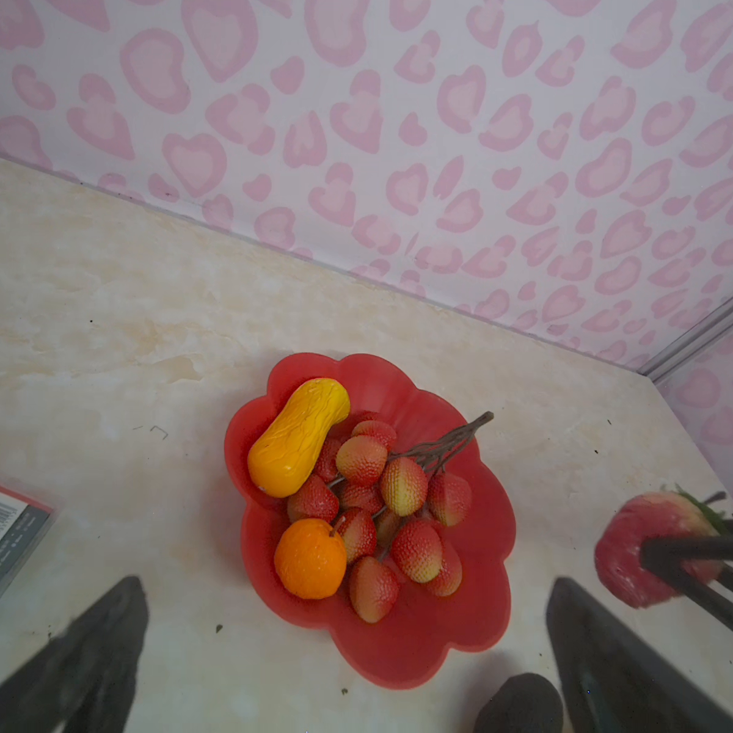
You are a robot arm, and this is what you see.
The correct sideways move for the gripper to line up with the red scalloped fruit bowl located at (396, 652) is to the right.
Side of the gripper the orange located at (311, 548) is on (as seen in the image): left
